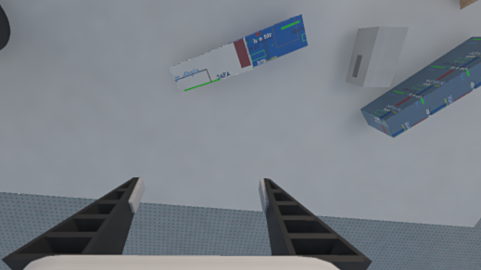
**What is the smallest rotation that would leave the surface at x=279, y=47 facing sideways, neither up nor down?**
90°

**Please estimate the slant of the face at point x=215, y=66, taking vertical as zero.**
69°

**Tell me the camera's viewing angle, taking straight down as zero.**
24°

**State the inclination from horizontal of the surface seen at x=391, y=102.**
90°

